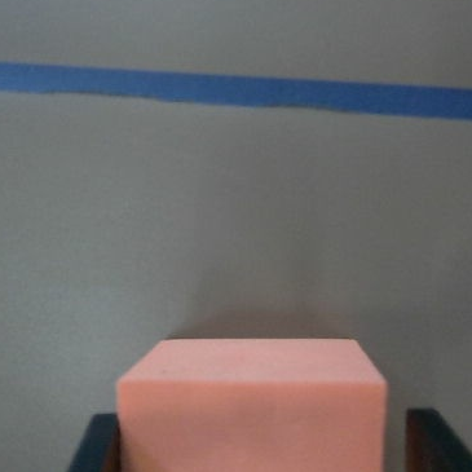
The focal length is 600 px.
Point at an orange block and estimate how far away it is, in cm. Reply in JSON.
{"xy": [247, 432], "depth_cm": 14.2}
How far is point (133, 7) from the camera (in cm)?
20.0
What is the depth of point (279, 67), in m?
0.195
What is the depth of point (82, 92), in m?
0.201
